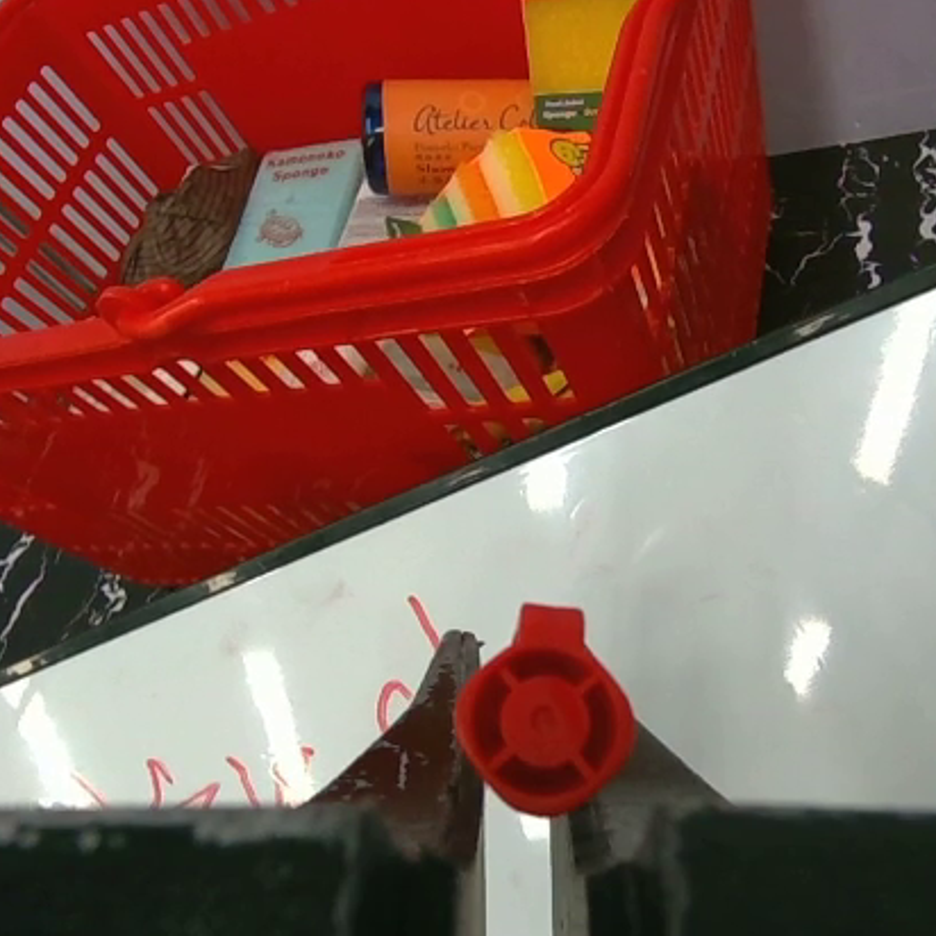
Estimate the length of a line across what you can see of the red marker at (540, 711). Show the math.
Physical size ≈ 1.5 cm
Opposite edges: (465, 753), (609, 675)
Size in pixels = sqrt((609 - 465)^2 + (753 - 675)^2) = 164 px
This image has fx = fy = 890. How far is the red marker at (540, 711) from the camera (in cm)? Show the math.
Depth = focal length * physical size / size in pixels = 890 * 1.5 / 164 = 8.1 cm
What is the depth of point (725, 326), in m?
0.378
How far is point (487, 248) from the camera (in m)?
0.206
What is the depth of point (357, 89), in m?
0.519
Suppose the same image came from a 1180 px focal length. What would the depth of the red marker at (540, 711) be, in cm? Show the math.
Depth = focal length * physical size / size in pixels = 1180 * 1.5 / 164 = 10.8 cm
